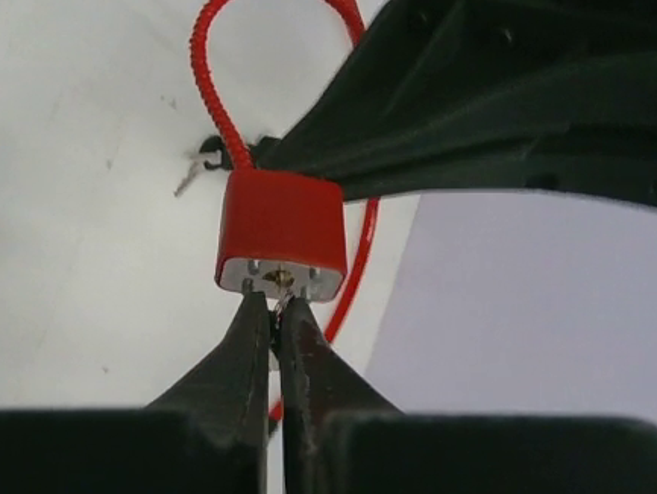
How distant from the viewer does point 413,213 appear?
2.439ft

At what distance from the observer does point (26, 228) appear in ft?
0.975

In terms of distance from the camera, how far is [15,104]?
0.280 m

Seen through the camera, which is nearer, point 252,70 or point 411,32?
point 411,32

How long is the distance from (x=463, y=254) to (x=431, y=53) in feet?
1.791

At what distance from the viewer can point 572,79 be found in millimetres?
157

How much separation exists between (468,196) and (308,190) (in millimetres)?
593

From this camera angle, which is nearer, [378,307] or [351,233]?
[351,233]

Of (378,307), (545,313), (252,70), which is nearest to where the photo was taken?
(252,70)

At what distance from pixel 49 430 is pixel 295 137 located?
0.534 feet

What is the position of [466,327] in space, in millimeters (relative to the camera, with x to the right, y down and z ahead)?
(154, 90, 685)

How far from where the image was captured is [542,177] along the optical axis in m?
0.183

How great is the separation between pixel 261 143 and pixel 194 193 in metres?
0.071

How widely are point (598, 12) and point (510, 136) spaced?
0.038 metres

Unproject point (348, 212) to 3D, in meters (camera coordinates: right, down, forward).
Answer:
(0.019, -0.035, 0.599)

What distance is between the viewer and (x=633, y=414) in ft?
1.938

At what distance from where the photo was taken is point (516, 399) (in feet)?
2.099

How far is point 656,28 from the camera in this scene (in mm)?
152

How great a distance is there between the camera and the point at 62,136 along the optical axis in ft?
1.002

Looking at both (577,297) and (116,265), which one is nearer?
(116,265)

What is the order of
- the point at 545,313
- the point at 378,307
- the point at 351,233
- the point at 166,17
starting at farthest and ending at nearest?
the point at 378,307
the point at 545,313
the point at 351,233
the point at 166,17

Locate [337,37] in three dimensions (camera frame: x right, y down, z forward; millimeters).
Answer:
(7, -183, 517)

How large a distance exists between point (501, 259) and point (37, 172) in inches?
20.77
